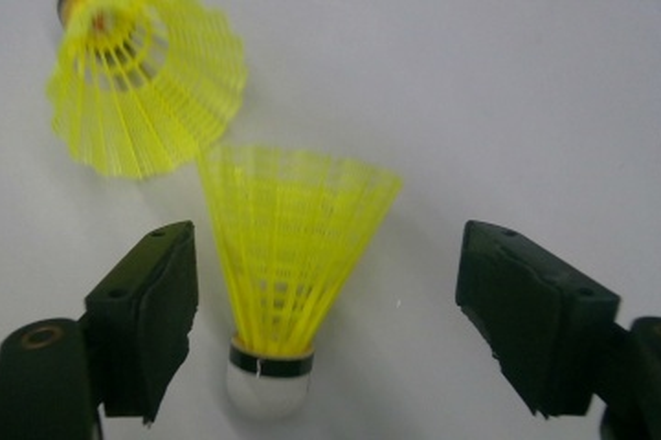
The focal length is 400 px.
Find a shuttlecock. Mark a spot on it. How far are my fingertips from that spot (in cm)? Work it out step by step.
Where the fingertips would meet: pixel (324, 243), depth ≈ 11.2 cm
Shuttlecock: pixel (145, 85), depth ≈ 16.0 cm
Ahead = object depth − fingertip depth = 16.0 − 11.2 = 4.8 cm
Right of the fingertips ≈ -6.8 cm
Down from the fingertips ≈ -6.1 cm
Total distance = √(ahead² + right² + down²) = √(4.8² + (-6.8)² + (-6.1)²) = 10.3 cm
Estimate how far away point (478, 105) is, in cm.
18.0
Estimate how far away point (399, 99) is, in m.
0.18
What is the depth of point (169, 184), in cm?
15.6
